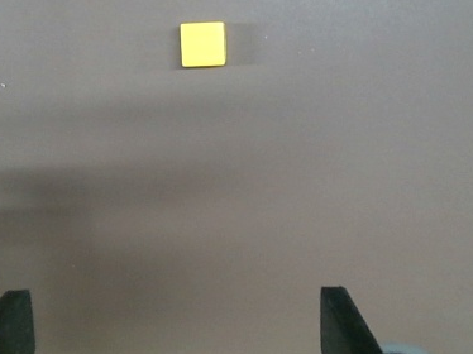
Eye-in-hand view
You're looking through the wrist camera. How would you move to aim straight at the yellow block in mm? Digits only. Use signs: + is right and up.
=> 6, 107
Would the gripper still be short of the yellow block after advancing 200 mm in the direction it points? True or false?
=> true
